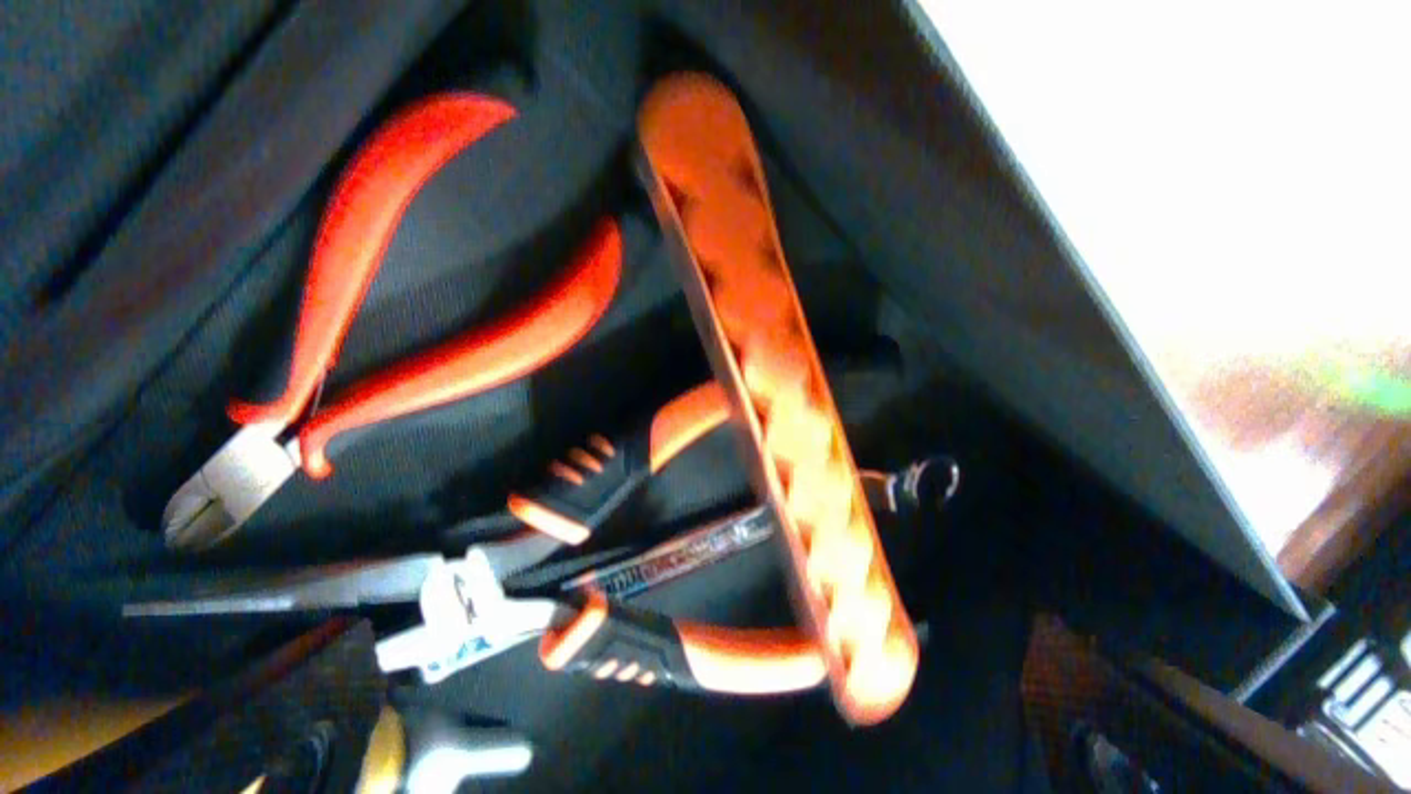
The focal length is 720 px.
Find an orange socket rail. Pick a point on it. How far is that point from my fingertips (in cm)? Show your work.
Where the fingertips would meet: at (700, 652), depth ≈ 9.5 cm
Orange socket rail: at (702, 168), depth ≈ 12.7 cm
Forward = object depth - fingertip depth = 12.7 - 9.5 = 3.2 cm
Right of the fingertips ≈ 0.0 cm
Down from the fingertips ≈ -7.5 cm
Total distance = √(forward² + right² + down²) = √(3.2² + 0.0² + (-7.5)²) = 8.2 cm
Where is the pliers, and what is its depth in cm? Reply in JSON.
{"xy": [508, 349], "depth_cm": 14.0}
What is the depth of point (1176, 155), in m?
0.191
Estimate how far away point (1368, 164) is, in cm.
21.4
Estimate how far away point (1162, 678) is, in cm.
7.2
